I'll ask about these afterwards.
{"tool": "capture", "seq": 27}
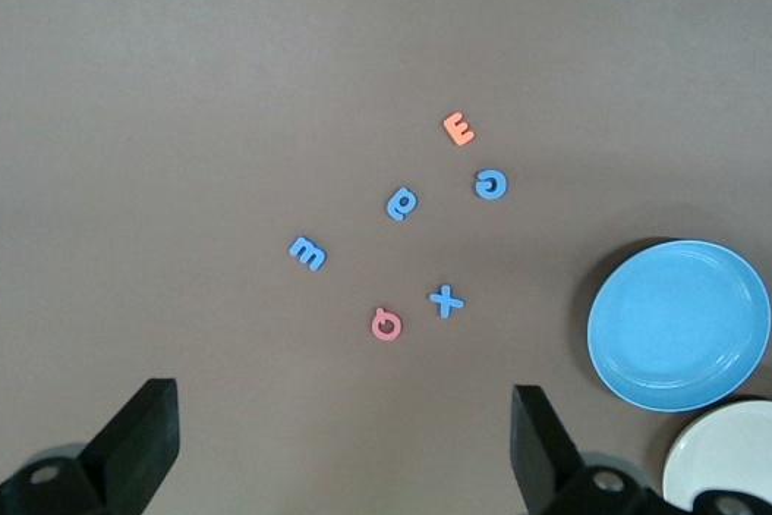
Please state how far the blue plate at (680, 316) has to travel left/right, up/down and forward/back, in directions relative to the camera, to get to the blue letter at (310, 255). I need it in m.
left: 0.413 metres; up: 0.068 metres; back: 0.001 metres
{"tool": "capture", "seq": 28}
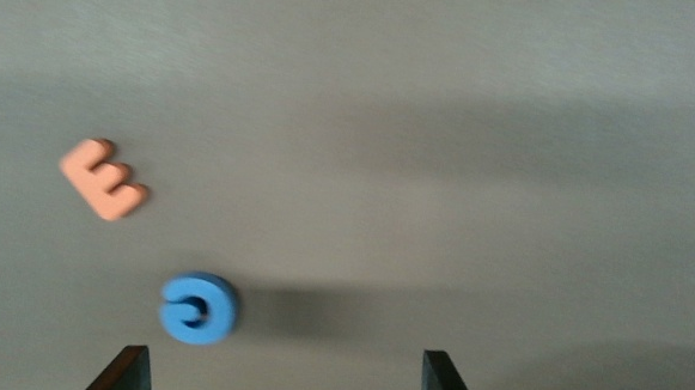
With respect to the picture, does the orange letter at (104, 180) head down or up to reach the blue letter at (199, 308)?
down
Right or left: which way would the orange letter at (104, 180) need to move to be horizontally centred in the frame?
right
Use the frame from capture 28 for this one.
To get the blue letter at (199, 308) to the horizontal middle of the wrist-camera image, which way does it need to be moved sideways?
right
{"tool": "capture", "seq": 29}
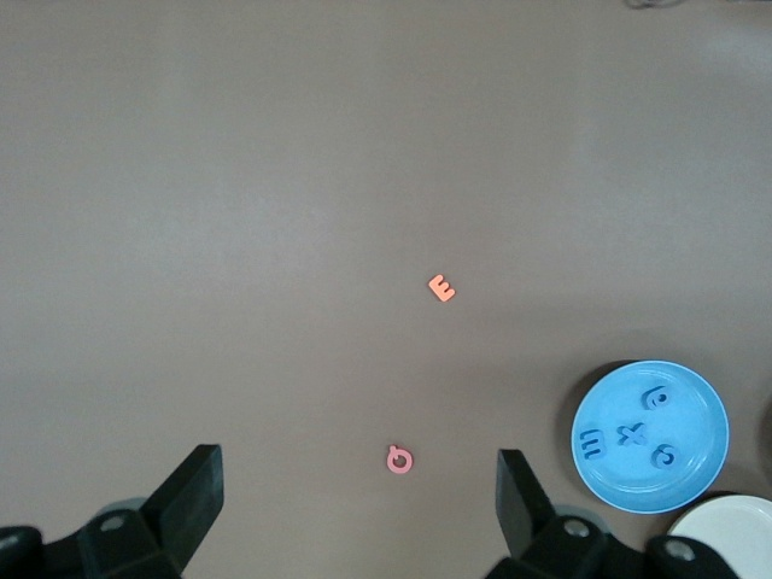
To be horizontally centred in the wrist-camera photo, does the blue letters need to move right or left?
left
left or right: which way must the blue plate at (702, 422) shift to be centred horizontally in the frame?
left
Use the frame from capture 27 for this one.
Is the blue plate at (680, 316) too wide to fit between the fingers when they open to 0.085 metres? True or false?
true
